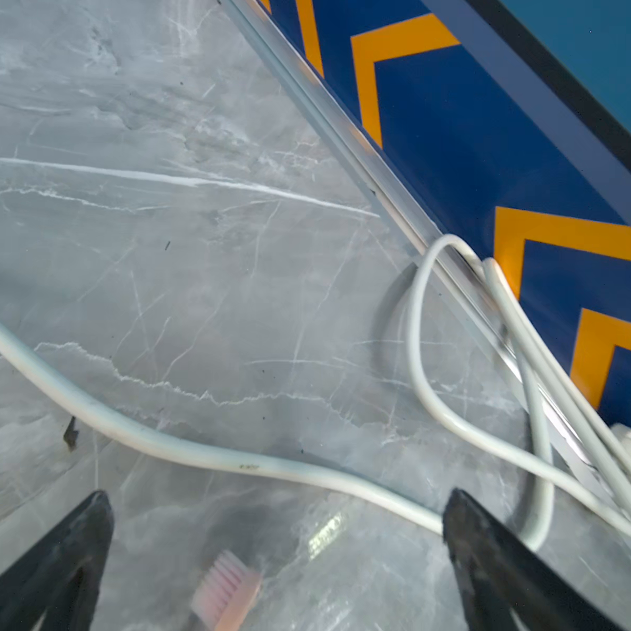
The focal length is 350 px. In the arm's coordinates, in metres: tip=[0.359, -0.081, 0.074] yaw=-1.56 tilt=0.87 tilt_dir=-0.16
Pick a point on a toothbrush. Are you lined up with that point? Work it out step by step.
Toothbrush: pixel (231, 583)
Going straight down, the gripper lands at: (251, 493)
Gap right in the image ≈ -0.006 m
Gap up in the image ≈ -0.029 m
Image right, in the arm's axes = (cos(yaw), sin(yaw)) = (cos(-1.56), sin(-1.56)) = (0.011, -1.000)
Image up, in the arm's axes = (-sin(yaw), cos(yaw)) = (1.000, 0.011)
Move = gap right × image right + gap up × image up = -0.006 × (0.011, -1.000) + (-0.029) × (1.000, 0.011) = (-0.029, 0.006) m
New position = tip + move = (0.359, -0.081) + (-0.029, 0.006) = (0.330, -0.075) m
Distance to move = √((-0.029)² + 0.006²) = 0.030 m
Lined up (within 0.02 m)? 0.030 ≥ 0.02, so no
